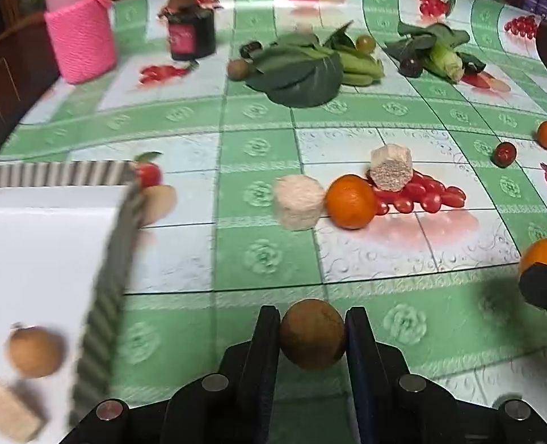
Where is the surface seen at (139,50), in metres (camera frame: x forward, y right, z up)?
(0.417, -0.189, 0.236)

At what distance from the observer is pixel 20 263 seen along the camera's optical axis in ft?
0.60

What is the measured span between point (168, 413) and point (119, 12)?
579 mm

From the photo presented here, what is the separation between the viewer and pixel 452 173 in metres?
0.24

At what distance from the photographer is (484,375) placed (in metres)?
0.14

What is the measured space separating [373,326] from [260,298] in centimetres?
5.9

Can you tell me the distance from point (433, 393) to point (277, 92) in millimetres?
286

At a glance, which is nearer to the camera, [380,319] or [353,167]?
[380,319]

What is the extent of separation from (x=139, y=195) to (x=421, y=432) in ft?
0.62

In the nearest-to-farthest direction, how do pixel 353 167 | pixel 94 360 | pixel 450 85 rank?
pixel 94 360
pixel 353 167
pixel 450 85

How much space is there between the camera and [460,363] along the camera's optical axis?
0.15m

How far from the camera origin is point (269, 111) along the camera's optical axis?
11.46 inches

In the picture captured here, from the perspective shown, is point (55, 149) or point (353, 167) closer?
point (353, 167)

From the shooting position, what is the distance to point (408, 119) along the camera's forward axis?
287 mm

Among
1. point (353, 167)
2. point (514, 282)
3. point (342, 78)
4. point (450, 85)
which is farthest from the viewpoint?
point (450, 85)

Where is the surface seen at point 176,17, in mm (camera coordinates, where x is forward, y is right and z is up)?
(341, -116, 233)

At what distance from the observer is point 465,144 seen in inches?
10.47

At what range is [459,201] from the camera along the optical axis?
0.22 metres

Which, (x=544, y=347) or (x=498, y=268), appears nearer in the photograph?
(x=544, y=347)

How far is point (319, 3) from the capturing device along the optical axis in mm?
454

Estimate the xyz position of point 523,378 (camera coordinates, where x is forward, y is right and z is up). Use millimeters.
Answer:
(136, 130, -83)

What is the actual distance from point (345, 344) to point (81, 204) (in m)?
0.19

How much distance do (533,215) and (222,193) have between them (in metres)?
0.23
